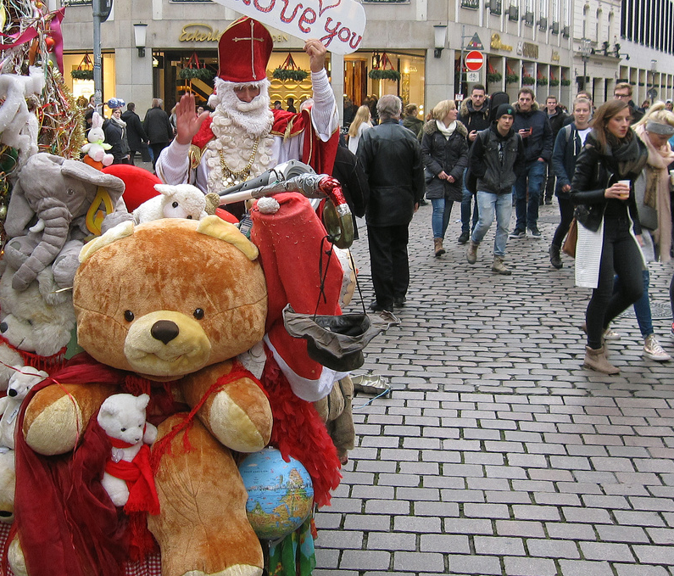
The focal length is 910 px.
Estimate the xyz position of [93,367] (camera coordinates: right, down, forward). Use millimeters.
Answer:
(-771, 252, 2891)

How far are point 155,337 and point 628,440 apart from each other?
3.37 meters

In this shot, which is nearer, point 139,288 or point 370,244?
point 139,288

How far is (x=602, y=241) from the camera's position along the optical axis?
21.0 ft

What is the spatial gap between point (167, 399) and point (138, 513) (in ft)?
1.20

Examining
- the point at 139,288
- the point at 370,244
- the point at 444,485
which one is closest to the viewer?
the point at 139,288

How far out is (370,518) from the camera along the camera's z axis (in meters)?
4.16

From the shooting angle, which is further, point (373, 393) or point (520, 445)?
point (373, 393)

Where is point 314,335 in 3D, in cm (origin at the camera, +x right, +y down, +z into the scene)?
(-7, 14, 272)

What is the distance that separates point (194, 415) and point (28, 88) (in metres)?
1.26

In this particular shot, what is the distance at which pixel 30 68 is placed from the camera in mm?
3253

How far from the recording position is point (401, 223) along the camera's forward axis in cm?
836

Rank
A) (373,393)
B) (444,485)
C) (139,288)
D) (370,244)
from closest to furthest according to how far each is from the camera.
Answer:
1. (139,288)
2. (444,485)
3. (373,393)
4. (370,244)

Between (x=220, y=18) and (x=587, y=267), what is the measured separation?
69.2 ft

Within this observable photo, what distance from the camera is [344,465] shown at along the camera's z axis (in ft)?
15.5

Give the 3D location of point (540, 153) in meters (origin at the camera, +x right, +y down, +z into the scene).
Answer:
(2.78, -1.83, 12.41)

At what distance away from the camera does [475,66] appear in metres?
21.2

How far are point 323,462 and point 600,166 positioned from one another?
401 cm

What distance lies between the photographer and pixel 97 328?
280cm

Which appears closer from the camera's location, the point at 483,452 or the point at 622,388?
the point at 483,452

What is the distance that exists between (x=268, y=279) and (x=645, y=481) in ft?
8.48

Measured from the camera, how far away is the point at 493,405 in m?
5.79

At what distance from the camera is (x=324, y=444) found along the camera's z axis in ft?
10.2
